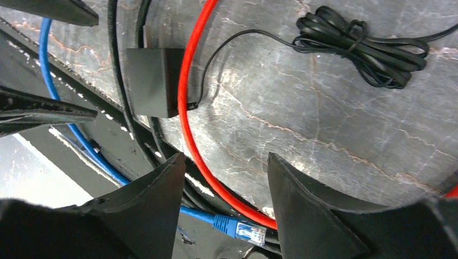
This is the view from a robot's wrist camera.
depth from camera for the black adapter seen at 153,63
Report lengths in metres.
0.159

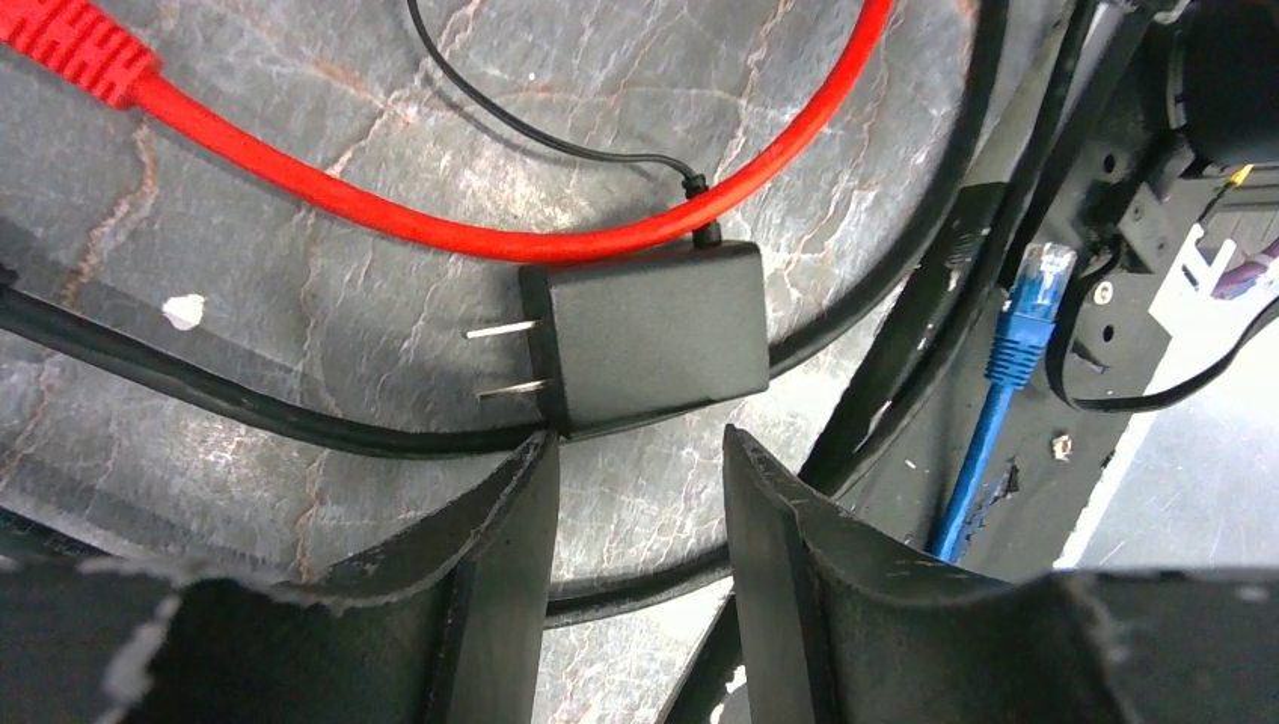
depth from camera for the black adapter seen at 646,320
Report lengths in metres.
0.136

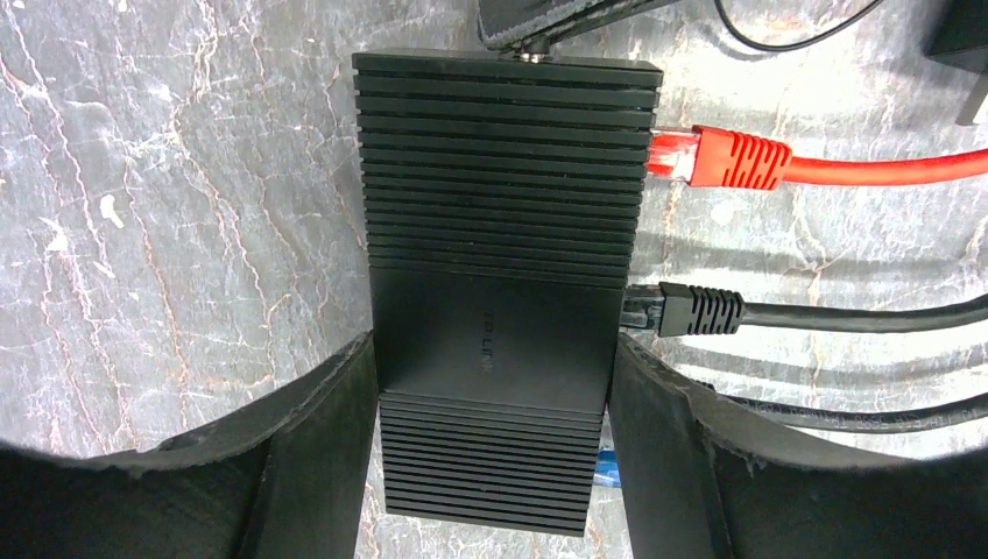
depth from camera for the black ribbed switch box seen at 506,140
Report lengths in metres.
0.113

